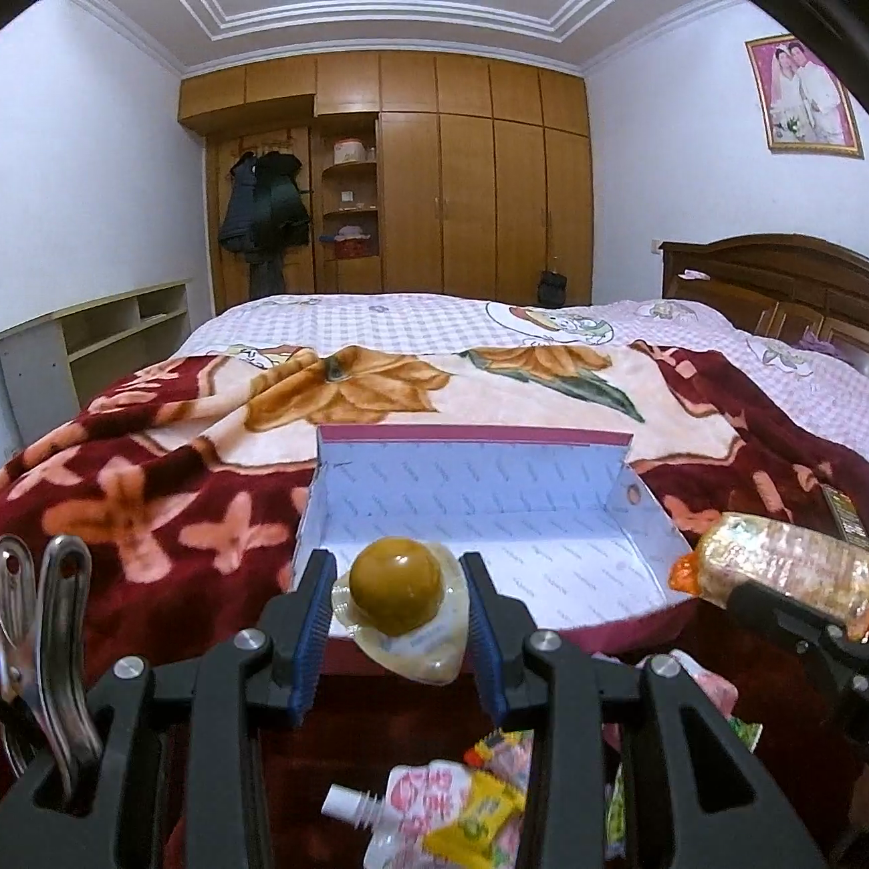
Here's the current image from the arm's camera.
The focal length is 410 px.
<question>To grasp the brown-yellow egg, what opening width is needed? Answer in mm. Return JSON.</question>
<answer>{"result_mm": 24}</answer>
